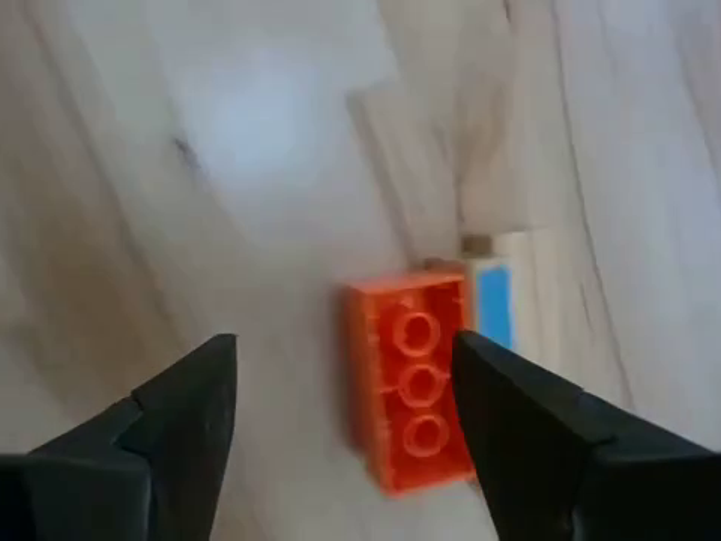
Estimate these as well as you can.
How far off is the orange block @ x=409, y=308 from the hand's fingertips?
The gap is 0.046m.

